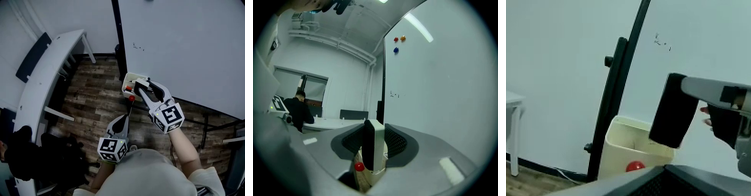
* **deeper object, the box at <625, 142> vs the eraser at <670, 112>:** The box.
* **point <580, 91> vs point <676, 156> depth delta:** 884 mm.
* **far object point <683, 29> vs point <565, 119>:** Point <565, 119>.
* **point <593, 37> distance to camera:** 1146 mm.
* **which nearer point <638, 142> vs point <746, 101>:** Point <746, 101>.
